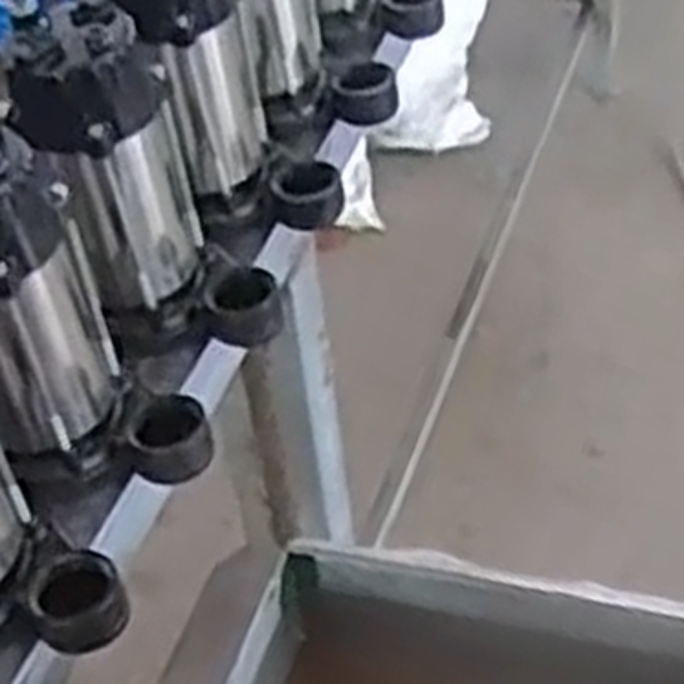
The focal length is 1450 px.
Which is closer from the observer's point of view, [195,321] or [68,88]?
[68,88]

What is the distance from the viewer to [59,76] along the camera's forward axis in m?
0.942

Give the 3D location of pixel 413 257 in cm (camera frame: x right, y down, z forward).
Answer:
(11.7, -13.6, 235.3)

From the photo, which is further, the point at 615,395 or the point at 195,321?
the point at 615,395

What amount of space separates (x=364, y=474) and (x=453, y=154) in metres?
1.004

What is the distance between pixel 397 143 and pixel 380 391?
0.805 meters

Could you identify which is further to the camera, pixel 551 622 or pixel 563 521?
pixel 563 521

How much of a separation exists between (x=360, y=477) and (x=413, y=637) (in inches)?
30.41

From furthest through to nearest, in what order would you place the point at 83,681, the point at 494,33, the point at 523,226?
the point at 494,33 → the point at 523,226 → the point at 83,681

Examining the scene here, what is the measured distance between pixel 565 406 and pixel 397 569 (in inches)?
48.03

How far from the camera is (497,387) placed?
210.1 centimetres

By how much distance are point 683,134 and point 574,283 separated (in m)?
0.540

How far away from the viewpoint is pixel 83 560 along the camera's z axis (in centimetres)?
86.4

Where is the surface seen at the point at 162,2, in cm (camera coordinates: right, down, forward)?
(-12.5, -23.7, 103.8)

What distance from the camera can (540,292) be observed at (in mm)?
2273

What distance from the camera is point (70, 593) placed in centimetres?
87.2

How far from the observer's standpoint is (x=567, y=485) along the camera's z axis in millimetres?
1975

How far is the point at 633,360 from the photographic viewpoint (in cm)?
218.1

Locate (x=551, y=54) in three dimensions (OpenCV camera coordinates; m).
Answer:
(0.384, -0.528, 2.660)

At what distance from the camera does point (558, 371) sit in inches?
84.47

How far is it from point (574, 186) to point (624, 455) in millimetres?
654

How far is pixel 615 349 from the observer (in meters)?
2.196

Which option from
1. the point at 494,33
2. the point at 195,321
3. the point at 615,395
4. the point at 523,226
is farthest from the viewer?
the point at 494,33
